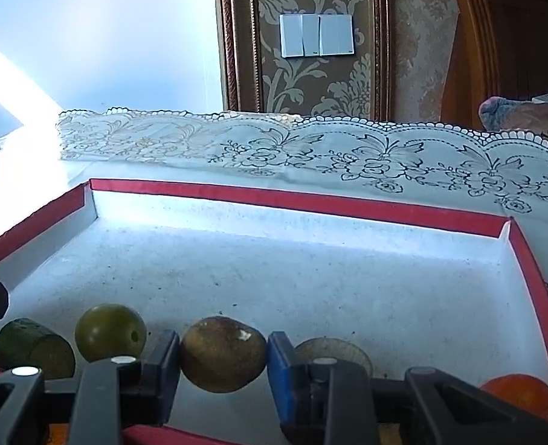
1. depth from camera for the surface at (150, 253)
Measure in inches.
11.8 inches
2. The surface at (255, 75) and the surface at (434, 275): which is further from the camera?
The surface at (255, 75)
3. Which one's further back, the surface at (443, 248) or the surface at (465, 3)?
The surface at (465, 3)
4. What is the depth value of the surface at (512, 28)? Measure in inches.
41.2 inches
5. Camera-to-surface at (338, 108) range? Measure in inches.
38.6 inches
6. What's the length of the vector from the surface at (443, 248) to the surface at (465, 3)? Measure in inches.
39.0 inches
7. Could you work out the distance between the surface at (434, 275) and the surface at (512, 28)? Measure in inches.
44.3 inches
